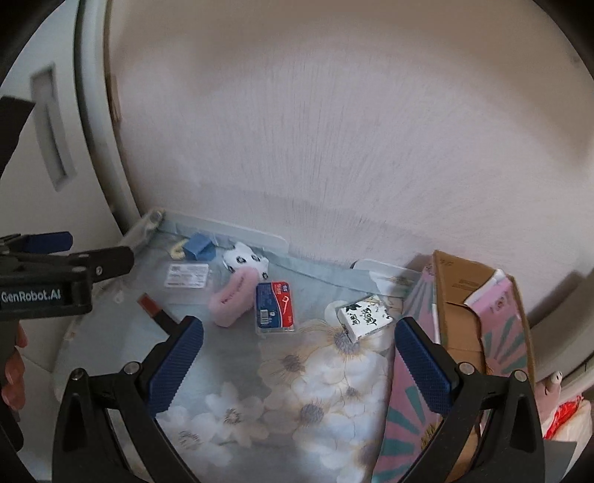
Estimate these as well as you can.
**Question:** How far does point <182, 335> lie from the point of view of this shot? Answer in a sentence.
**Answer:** The estimated depth of point <182, 335> from the camera is 8 centimetres.

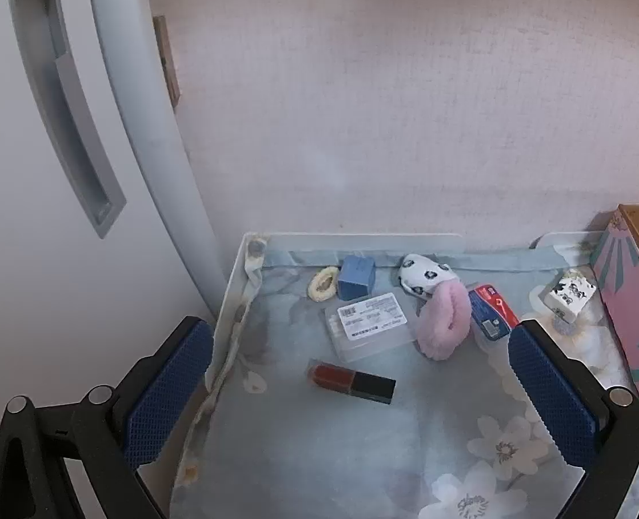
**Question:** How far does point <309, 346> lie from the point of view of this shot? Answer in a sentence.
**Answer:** The estimated depth of point <309, 346> from the camera is 43 centimetres.

